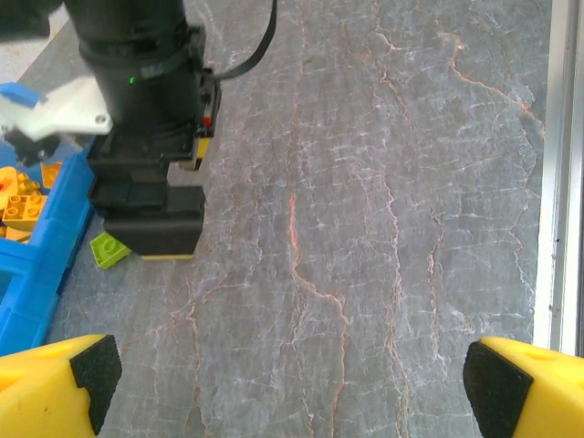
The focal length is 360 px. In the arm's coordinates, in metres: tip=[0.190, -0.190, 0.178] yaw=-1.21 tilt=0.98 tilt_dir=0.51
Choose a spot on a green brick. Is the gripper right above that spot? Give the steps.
Green brick: at (109, 248)
Going straight down, the gripper lands at: (353, 394)
Error right in the picture ≈ -0.213 m
Error up in the picture ≈ 0.126 m
Picture right, in the arm's axes = (cos(yaw), sin(yaw)) = (cos(-1.21), sin(-1.21)) = (0.353, -0.936)
Picture up, in the arm's axes = (-sin(yaw), cos(yaw)) = (0.936, 0.353)
Move = error right × picture right + error up × picture up = -0.213 × (0.353, -0.936) + 0.126 × (0.936, 0.353) = (0.043, 0.244) m
Target = tip + move = (0.190, -0.190) + (0.043, 0.244) = (0.233, 0.054) m
Distance to move = √(0.043² + 0.244²) = 0.248 m
Lined up (within 0.02 m)? 0.248 ≥ 0.02, so no
